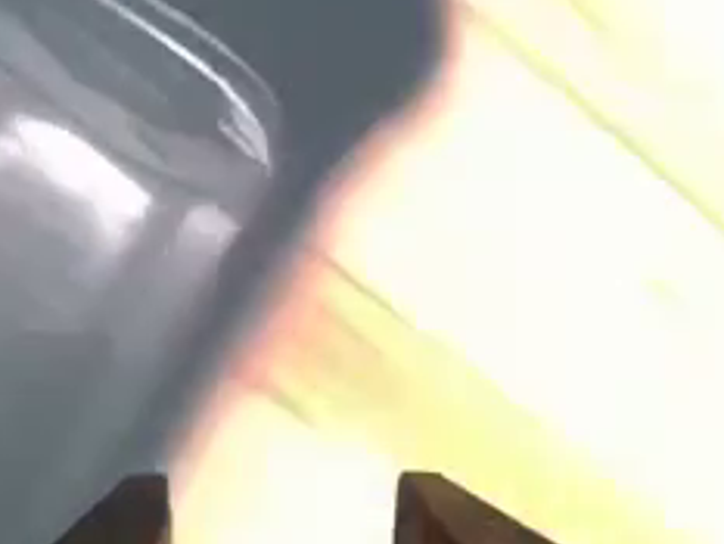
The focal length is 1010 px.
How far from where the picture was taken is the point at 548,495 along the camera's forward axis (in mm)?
286

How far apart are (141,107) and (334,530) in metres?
0.122

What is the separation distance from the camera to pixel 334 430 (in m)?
0.270

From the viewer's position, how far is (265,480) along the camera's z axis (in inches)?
10.34

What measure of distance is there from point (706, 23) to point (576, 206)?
0.226 feet

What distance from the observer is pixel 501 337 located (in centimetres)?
28.8

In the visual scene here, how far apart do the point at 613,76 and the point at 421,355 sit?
99 millimetres

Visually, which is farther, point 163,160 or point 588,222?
point 588,222

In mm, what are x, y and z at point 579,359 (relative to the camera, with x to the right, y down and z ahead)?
(58, 25, 294)

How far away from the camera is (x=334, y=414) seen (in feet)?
0.888

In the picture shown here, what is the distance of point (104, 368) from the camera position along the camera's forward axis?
25.1 cm

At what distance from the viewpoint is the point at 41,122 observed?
0.833ft

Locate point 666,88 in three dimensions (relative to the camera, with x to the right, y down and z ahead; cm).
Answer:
(8.4, -5.1, 31.3)

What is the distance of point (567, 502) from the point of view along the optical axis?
0.287 meters

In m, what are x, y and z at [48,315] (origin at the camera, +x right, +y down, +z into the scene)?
(-0.080, 0.011, 0.248)

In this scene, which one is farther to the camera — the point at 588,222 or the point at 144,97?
the point at 588,222

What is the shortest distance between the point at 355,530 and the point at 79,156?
12.1 cm

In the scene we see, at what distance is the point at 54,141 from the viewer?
10.01 inches

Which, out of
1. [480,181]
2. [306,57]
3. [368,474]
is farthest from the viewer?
[480,181]

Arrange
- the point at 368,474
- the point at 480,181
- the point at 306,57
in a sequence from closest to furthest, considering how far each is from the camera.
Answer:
the point at 306,57, the point at 368,474, the point at 480,181

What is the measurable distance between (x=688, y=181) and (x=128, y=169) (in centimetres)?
15.9

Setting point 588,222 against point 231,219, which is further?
point 588,222

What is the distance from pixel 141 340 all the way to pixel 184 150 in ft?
0.167
